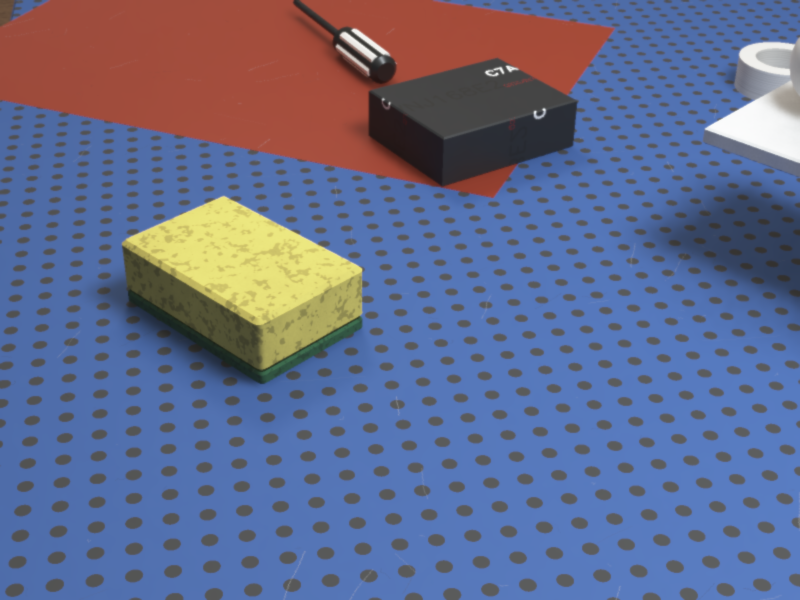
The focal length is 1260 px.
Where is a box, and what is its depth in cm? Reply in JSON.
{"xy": [471, 120], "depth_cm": 64.4}
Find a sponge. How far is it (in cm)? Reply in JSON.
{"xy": [244, 287], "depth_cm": 50.3}
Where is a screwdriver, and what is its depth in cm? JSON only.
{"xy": [357, 49], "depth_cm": 75.4}
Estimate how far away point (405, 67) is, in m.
0.772
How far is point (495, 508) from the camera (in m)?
0.442
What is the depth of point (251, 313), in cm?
48.7
